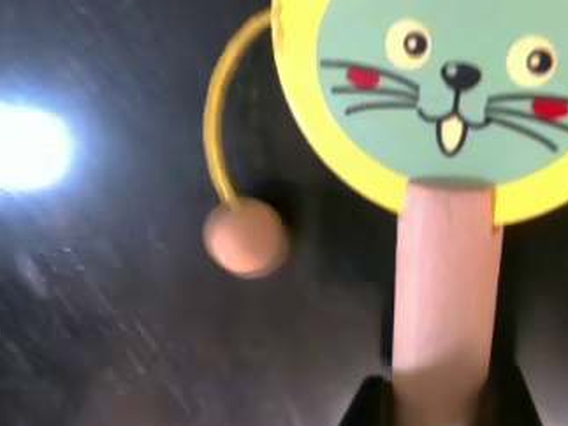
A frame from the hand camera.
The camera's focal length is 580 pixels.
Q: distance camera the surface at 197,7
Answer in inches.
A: Approximately 3.7 in.
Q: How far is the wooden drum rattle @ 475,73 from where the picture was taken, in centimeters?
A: It's 7.5 cm away.
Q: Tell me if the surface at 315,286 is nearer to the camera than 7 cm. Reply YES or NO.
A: NO
